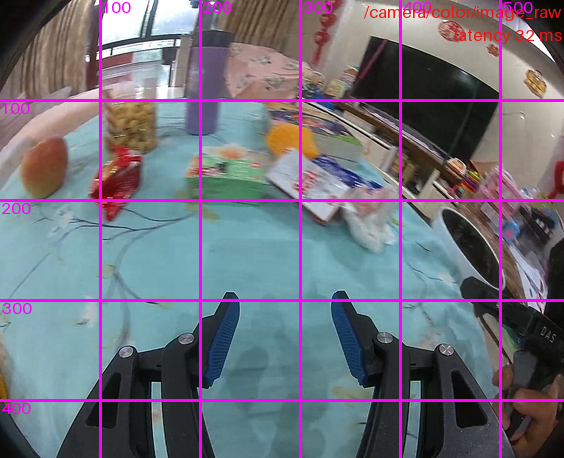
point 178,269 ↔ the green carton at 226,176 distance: 9.7 centimeters.
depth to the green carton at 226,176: 19.7 centimeters.
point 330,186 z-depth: 21.3 centimeters.
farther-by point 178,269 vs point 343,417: 4.4 centimeters.
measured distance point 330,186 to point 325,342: 14.4 centimeters.
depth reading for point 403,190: 121.7 centimeters.
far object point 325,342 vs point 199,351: Point 325,342.
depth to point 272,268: 17.1 centimeters.
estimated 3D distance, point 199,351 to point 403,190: 143.3 centimeters.
